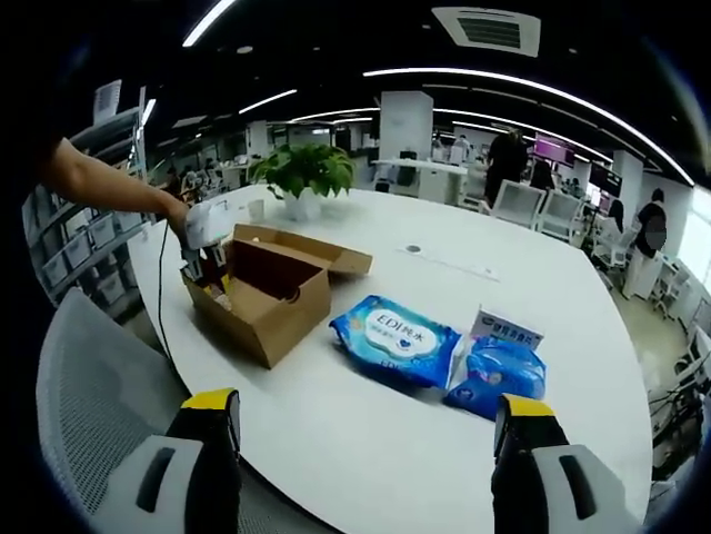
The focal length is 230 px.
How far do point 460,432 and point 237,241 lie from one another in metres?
0.552

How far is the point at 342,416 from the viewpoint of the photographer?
0.833ft

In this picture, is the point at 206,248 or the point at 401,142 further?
the point at 401,142

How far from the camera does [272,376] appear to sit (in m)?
0.297

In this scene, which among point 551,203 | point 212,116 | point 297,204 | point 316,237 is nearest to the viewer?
point 316,237

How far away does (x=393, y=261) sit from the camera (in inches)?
22.47

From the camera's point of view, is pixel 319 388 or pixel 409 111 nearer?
pixel 319 388

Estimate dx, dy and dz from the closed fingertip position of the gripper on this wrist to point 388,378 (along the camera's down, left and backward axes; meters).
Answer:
(0.071, -0.019, -0.174)

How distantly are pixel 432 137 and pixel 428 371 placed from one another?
609.2 centimetres

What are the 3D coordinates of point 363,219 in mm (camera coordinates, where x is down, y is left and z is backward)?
(-240, 8, -836)

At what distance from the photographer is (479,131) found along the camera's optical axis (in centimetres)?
470.0

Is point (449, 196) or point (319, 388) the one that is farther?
point (449, 196)

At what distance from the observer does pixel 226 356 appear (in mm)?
317

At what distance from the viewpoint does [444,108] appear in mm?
4575

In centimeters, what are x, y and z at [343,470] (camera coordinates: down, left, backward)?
(19.9, 2.4, -19.6)

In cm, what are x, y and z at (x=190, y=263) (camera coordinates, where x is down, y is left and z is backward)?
(-4.0, 31.5, -33.6)

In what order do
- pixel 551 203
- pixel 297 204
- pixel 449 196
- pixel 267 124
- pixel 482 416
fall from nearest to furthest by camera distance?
pixel 482 416 < pixel 297 204 < pixel 551 203 < pixel 449 196 < pixel 267 124

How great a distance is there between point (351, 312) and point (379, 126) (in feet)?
19.834

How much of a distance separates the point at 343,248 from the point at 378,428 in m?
0.388

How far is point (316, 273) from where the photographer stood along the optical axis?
0.377 metres

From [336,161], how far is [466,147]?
5.140 metres

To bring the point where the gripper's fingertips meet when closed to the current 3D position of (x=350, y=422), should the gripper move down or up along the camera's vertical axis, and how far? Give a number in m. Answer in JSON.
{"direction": "down", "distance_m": 0.108}

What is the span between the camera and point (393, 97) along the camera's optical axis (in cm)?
432.2

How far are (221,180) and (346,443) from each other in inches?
250.44

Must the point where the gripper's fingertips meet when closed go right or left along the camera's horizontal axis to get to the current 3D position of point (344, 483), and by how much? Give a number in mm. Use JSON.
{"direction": "left", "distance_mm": 33}

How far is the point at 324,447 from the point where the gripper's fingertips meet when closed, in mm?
168

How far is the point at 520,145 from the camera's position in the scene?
1.917m
